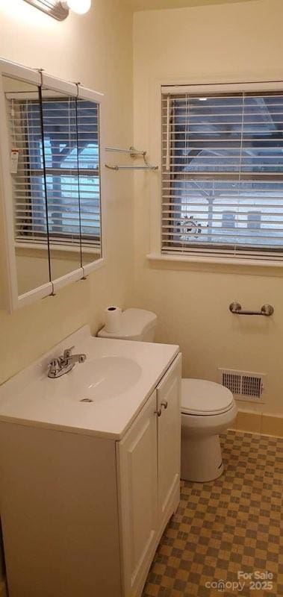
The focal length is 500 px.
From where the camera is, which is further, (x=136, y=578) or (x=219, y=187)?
(x=219, y=187)

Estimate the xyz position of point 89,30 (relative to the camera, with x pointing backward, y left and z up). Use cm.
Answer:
(-219, 23, 118)

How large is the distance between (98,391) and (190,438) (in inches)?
29.5

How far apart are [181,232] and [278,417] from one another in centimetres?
124

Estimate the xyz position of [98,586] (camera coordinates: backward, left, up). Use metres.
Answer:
(-1.69, 0.15, -0.98)

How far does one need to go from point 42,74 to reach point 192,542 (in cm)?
197

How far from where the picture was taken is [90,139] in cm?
206

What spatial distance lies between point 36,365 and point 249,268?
142 centimetres

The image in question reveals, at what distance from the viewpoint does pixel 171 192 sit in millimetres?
2906

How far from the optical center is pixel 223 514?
2.36 m

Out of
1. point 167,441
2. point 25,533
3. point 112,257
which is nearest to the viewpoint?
point 25,533

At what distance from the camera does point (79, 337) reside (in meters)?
2.26

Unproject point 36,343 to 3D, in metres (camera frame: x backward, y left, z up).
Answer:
(-1.91, 0.40, -0.17)

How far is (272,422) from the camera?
9.75 feet

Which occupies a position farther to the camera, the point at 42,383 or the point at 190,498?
the point at 190,498

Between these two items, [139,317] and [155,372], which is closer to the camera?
[155,372]

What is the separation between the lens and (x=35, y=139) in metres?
1.66

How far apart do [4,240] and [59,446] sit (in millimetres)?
670

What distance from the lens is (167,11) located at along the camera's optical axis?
2.63m

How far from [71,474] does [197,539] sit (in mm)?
918

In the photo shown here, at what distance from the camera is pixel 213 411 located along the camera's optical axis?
247 centimetres

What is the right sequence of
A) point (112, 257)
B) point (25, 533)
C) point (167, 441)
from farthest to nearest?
1. point (112, 257)
2. point (167, 441)
3. point (25, 533)

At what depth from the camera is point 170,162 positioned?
286cm
